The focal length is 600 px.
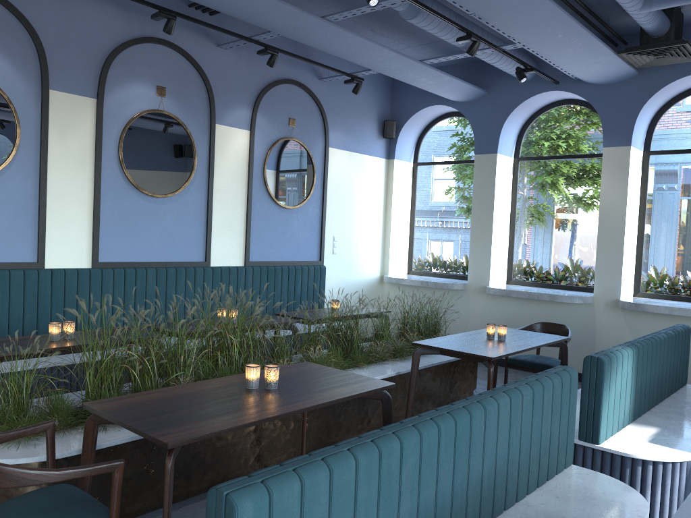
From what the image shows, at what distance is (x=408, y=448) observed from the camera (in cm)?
191

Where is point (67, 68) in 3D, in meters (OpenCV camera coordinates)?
(-2.42, -1.65, 5.19)

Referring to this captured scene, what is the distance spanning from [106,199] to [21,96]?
1097 mm

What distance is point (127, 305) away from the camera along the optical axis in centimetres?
567

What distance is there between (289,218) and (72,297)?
9.15 feet

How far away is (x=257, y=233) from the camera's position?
6927 mm

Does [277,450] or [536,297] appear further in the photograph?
[536,297]

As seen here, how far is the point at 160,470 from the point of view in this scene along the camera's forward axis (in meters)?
3.29

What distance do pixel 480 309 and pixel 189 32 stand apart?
475 cm

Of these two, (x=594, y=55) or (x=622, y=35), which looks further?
(x=622, y=35)

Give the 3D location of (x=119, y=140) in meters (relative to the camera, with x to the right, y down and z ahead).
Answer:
(-2.11, -1.11, 5.59)

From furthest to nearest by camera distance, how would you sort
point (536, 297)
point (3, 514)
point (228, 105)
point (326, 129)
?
point (326, 129) > point (536, 297) > point (228, 105) > point (3, 514)

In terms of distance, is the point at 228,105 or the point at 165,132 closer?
the point at 165,132

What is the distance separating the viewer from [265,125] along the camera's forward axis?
6.91 m

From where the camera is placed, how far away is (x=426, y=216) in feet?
29.1

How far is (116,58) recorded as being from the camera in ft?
18.1

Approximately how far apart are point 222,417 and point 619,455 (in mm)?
2225

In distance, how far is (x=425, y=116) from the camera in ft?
28.1

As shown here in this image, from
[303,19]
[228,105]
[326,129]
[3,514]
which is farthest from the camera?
[326,129]

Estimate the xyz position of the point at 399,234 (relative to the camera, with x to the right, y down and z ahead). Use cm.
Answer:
(80, -36, 885)

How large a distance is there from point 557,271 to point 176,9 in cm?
535

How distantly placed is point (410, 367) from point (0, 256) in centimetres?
350

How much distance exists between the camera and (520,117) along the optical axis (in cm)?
767
